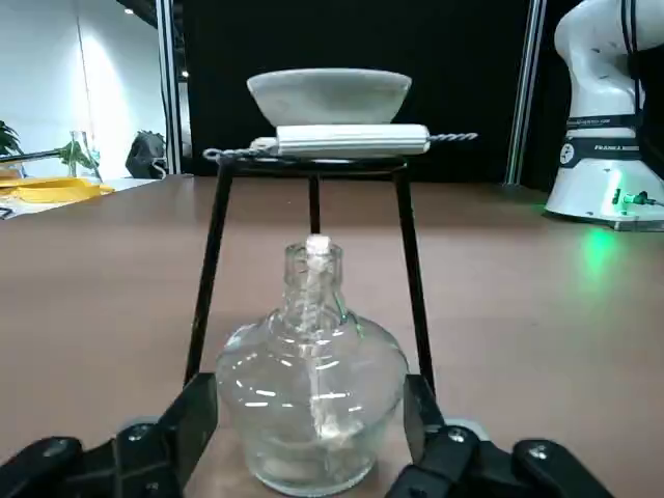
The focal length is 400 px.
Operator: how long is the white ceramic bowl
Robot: It measures roughly 6.0cm.
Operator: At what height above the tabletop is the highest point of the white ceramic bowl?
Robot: Its top is 15.6cm up.
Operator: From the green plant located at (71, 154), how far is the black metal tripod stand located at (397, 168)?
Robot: About 115.5cm.
